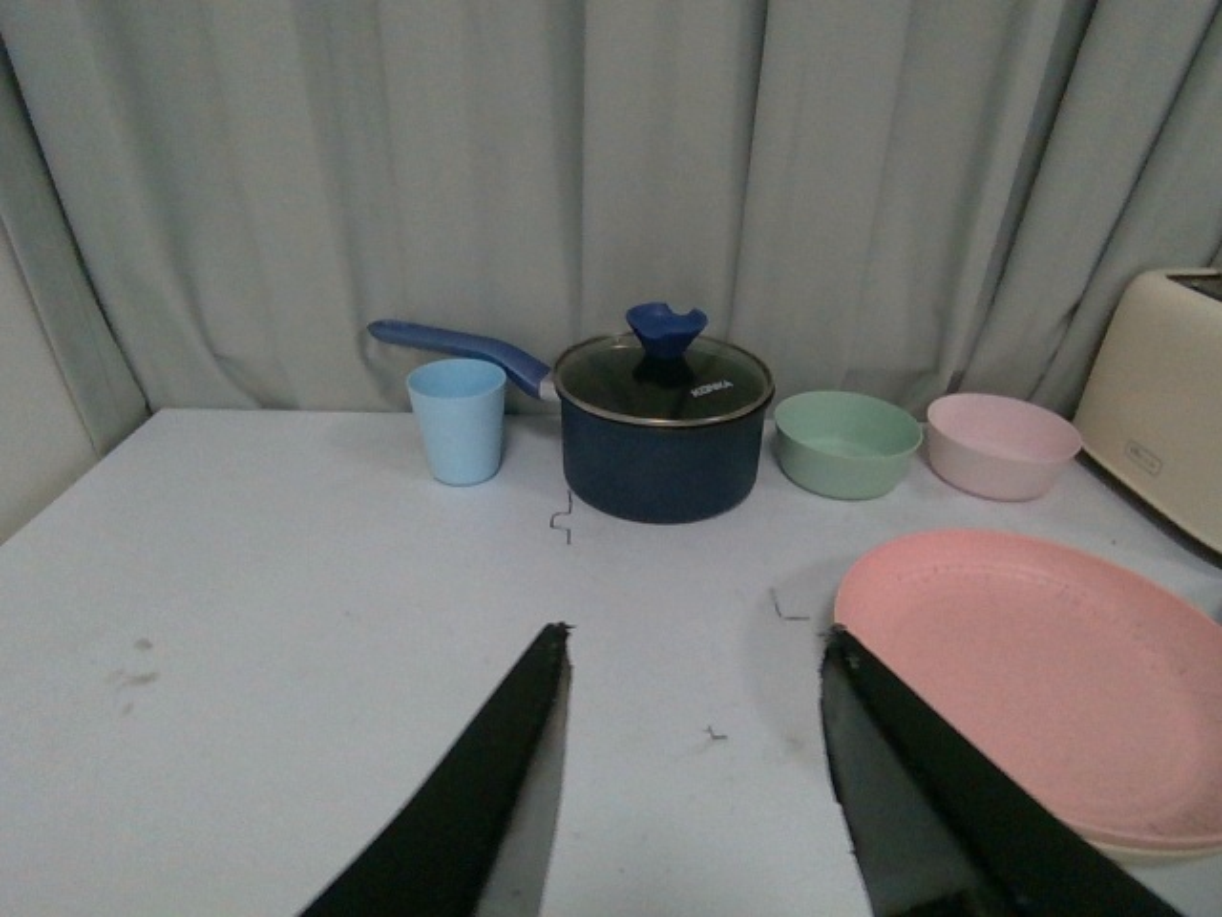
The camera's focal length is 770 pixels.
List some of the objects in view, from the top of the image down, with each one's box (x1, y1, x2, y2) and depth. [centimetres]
1. gray curtain: [0, 0, 1222, 413]; 60.1 cm
2. gray curtain: [0, 44, 147, 457]; 64.9 cm
3. cream toaster: [1073, 269, 1222, 552]; 59.6 cm
4. dark blue saucepan: [369, 304, 775, 523]; 51.8 cm
5. light blue cup: [407, 359, 506, 485]; 56.5 cm
6. green bowl: [773, 392, 922, 501]; 67.3 cm
7. pink bowl: [928, 394, 1083, 501]; 68.0 cm
8. pink plate: [834, 529, 1222, 858]; 43.2 cm

